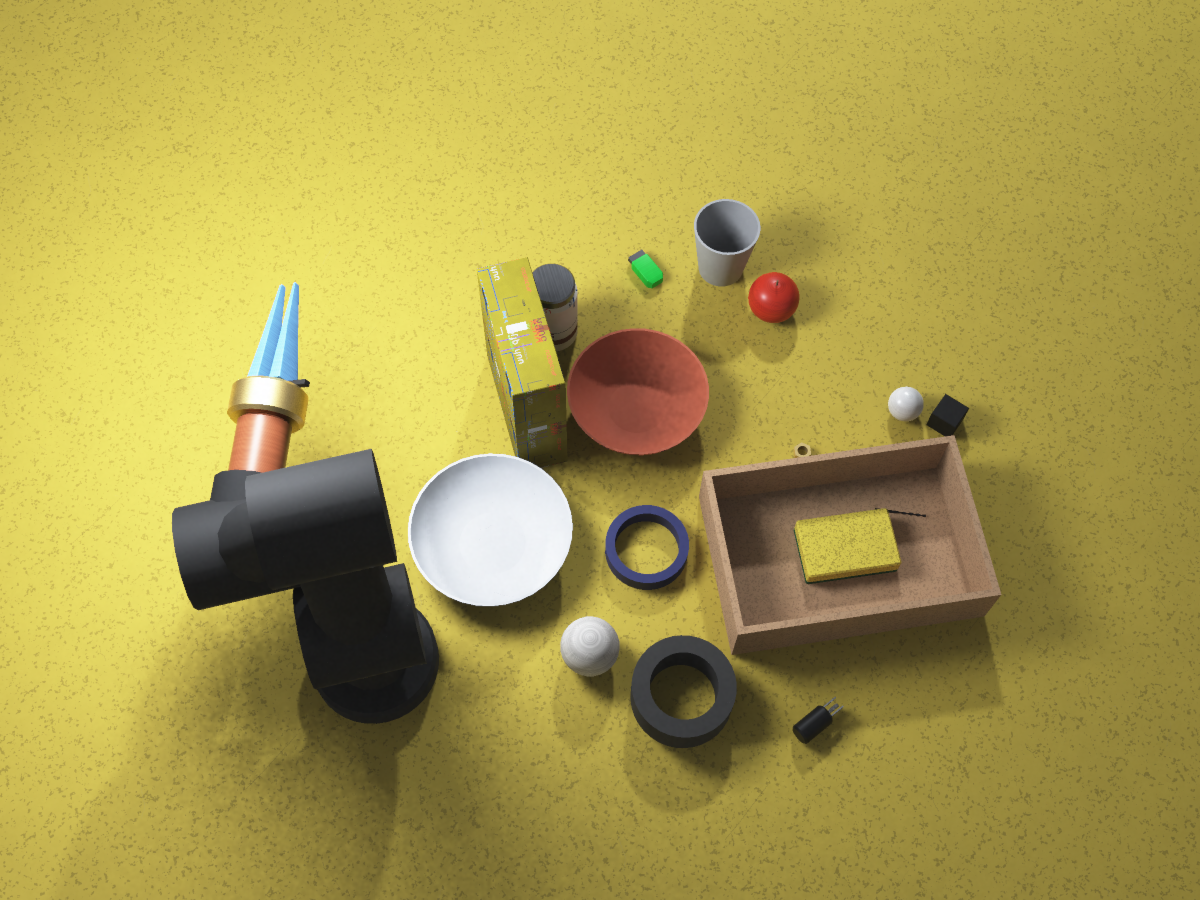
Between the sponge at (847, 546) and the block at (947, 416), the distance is 21 cm.
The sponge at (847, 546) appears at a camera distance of 168 cm.
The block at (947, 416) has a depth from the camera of 174 cm.
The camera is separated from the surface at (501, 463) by 170 cm.
